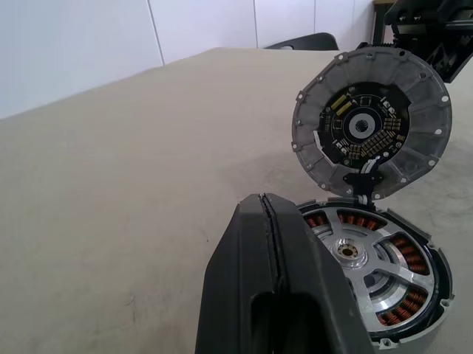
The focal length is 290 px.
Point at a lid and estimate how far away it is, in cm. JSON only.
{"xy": [377, 106], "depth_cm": 16.5}
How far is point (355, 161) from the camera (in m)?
0.181
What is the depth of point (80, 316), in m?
0.163
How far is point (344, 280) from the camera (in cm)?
6.2
